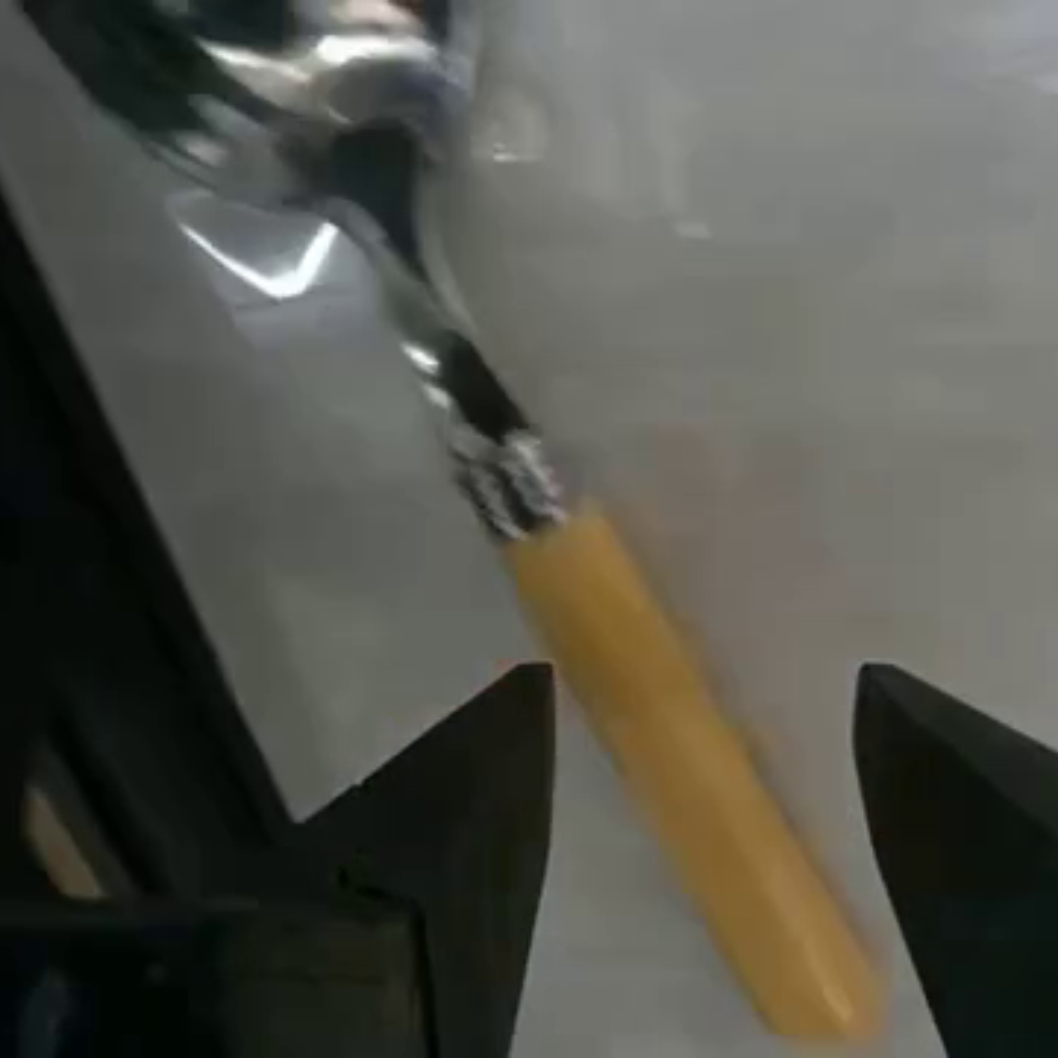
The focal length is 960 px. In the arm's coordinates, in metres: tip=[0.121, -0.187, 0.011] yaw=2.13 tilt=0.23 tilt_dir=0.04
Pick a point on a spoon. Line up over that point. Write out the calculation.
Spoon: pixel (553, 559)
Where the gripper would land: (707, 704)
Error right in the picture ≈ -0.017 m
Error up in the picture ≈ 0.018 m
Picture right, in the arm's axes = (cos(yaw), sin(yaw)) = (cos(2.13), sin(2.13)) = (-0.531, 0.848)
Picture up, in the arm's axes = (-sin(yaw), cos(yaw)) = (-0.848, -0.531)
Move = error right × picture right + error up × picture up = -0.017 × (-0.531, 0.848) + 0.018 × (-0.848, -0.531) = (-0.006, -0.024) m
Goal = tip + move = (0.121, -0.187) + (-0.006, -0.024) = (0.115, -0.211) m
Distance to move = √((-0.006)² + (-0.024)²) = 0.025 m
Lined up to begin with (within 0.02 m)? 0.025 ≥ 0.02, so no
